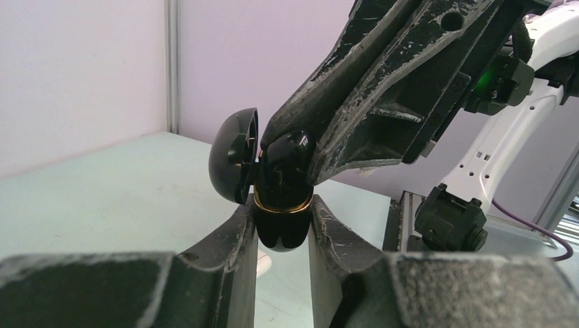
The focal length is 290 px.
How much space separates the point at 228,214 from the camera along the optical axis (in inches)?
22.05

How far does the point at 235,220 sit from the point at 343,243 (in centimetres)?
4.1

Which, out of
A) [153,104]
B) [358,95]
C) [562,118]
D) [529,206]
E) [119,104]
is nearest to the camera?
[358,95]

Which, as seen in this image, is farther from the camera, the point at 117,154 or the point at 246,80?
the point at 246,80

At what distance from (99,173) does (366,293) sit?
2.363 ft

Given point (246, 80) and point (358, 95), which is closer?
point (358, 95)

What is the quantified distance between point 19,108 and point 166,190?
313 millimetres

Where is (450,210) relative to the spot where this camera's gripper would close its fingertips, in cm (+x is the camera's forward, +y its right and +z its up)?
(25.2, 22.1, -4.6)

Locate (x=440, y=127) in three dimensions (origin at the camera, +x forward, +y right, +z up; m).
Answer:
(0.150, 0.076, 0.019)

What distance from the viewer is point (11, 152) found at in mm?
564

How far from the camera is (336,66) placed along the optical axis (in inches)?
4.06

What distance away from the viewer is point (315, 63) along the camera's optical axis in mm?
737

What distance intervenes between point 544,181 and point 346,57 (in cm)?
76.5

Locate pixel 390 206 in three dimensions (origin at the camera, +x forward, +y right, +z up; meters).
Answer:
(0.698, 0.235, -0.098)

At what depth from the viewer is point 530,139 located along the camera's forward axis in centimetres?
62.7

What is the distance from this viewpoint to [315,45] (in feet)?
2.38

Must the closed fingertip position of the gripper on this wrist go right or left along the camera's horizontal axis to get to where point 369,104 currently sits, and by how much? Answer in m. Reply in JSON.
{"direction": "right", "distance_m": 0.028}

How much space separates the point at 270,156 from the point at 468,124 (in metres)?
0.70

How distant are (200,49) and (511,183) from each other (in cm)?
86.8

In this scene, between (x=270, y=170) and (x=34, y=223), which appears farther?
(x=34, y=223)

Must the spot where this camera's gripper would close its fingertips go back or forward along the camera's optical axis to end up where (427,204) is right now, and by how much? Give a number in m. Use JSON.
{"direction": "forward", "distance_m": 0.275}

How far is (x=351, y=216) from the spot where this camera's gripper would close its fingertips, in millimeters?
495

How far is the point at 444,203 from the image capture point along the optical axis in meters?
0.41

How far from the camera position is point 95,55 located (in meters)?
0.66

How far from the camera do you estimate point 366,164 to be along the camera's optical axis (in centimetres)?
12.5

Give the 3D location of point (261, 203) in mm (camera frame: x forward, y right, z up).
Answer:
(107, -11, -14)

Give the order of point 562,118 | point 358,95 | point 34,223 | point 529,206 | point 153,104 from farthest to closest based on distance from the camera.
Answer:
point 153,104
point 529,206
point 562,118
point 34,223
point 358,95
